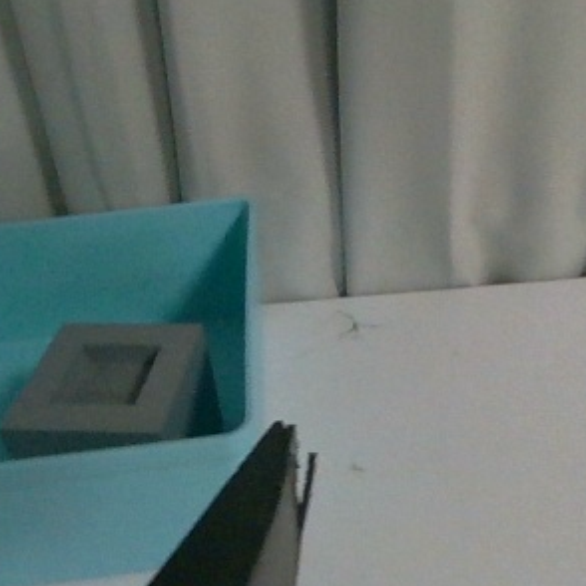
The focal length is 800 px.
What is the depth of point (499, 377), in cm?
54.6
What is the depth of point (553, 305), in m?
0.61
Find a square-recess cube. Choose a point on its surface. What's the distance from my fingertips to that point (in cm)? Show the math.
Where the fingertips would meet: pixel (416, 434), depth ≈ 10.0 cm
Square-recess cube: pixel (110, 385), depth ≈ 44.8 cm
Forward = object depth - fingertip depth = 44.8 - 10.0 = 34.8 cm
Right of the fingertips ≈ -14.5 cm
Down from the fingertips ≈ 5.1 cm
Distance = √(forward² + right² + down²) = √(34.8² + (-14.5)² + 5.1²) = 38.0 cm
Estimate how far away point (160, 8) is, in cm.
47.9
